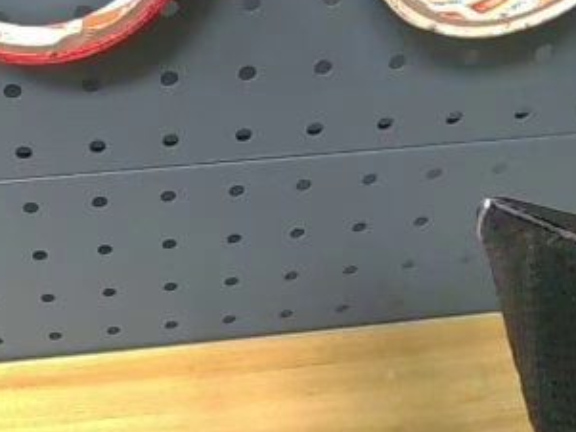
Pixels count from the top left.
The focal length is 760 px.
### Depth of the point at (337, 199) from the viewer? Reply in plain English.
In camera coordinates, the point at (337, 199) has a depth of 30.9 centimeters.

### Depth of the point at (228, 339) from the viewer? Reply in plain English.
In camera coordinates, the point at (228, 339) has a depth of 34.9 centimeters.

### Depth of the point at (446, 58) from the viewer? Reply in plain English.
In camera coordinates, the point at (446, 58) has a depth of 26.8 centimeters.

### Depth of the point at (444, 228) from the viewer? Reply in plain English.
In camera coordinates, the point at (444, 228) has a depth of 33.5 centimeters.

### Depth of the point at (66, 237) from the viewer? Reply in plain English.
In camera coordinates, the point at (66, 237) has a depth of 28.7 centimeters.

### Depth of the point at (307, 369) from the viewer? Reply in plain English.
In camera coordinates, the point at (307, 369) has a depth of 31.4 centimeters.

